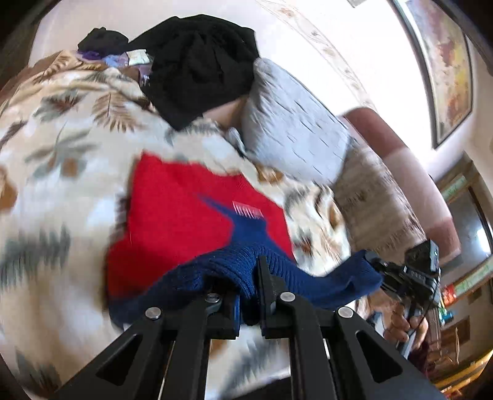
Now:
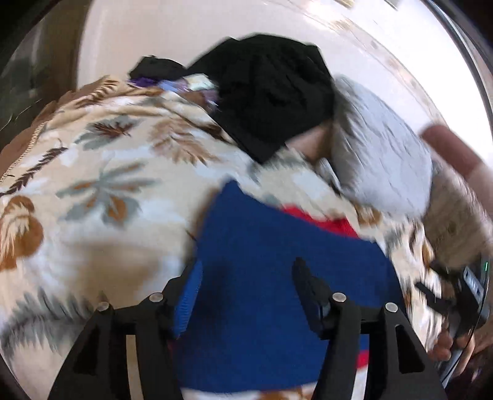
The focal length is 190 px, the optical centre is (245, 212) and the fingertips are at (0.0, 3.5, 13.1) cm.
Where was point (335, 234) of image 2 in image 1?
[233, 186]
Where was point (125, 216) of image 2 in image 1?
[75, 173]
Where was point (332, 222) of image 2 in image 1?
[231, 177]
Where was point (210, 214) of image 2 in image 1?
[135, 169]
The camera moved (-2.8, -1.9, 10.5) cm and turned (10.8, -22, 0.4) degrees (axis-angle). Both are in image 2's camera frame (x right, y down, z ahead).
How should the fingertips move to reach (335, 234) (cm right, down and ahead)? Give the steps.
In image 1: (233, 186)
Lens distortion: too large to triangulate
Depth ~ 30.2 cm
Right of the camera ~ 15.7 cm
Down from the camera ~ 3.8 cm
From the fingertips = (right, down, depth) - fingertips = (15.7, 3.8, 30.2) - (0.0, 3.5, 13.1) = (15.7, 0.3, 17.1) cm
Is that point where the fingertips would close? no
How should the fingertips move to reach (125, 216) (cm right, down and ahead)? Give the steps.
In image 1: (75, 173)
Lens distortion: too large to triangulate
Depth ~ 19.5 cm
Right of the camera ~ -14.5 cm
Down from the camera ~ 0.5 cm
From the fingertips = (right, down, depth) - fingertips = (-14.5, 0.5, 19.5) - (0.0, 3.5, 13.1) = (-14.5, -3.0, 6.4) cm
Is that point where the fingertips would close? no
